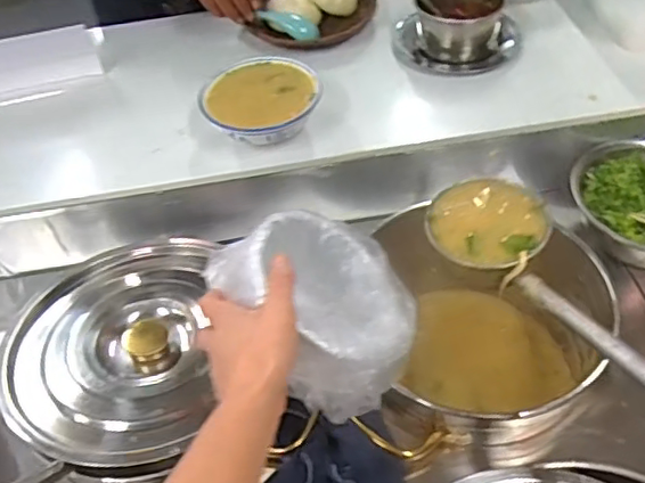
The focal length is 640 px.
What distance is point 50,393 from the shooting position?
71.0 centimetres

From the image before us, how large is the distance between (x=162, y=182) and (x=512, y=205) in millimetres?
464

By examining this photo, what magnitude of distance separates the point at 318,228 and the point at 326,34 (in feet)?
1.77

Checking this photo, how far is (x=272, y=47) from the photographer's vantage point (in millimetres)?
1076

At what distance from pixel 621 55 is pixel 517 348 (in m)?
0.47

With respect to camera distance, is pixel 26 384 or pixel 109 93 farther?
pixel 109 93

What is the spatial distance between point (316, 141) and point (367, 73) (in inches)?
6.81

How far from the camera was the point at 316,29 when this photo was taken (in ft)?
3.53

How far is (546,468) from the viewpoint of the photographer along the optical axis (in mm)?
613

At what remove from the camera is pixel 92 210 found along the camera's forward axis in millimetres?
993

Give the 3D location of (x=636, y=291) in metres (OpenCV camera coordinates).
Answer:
(0.413, 0.065, 0.847)

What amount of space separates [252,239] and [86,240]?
0.51m

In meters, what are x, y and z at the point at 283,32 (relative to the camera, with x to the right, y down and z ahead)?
(-0.065, -0.347, 1.070)

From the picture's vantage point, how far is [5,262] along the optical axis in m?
0.94

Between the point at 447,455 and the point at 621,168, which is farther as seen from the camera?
the point at 621,168

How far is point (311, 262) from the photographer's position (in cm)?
65.6

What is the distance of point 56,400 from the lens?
2.328ft

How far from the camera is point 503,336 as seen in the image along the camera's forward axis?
3.183ft

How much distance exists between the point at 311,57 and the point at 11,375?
65.2cm

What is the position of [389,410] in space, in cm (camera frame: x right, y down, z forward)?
(7.8, 19.8, 75.2)

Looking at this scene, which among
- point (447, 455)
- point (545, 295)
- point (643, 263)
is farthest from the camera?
point (643, 263)

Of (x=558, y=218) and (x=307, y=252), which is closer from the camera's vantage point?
(x=307, y=252)

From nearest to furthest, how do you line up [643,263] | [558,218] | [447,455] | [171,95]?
[447,455] → [643,263] → [558,218] → [171,95]
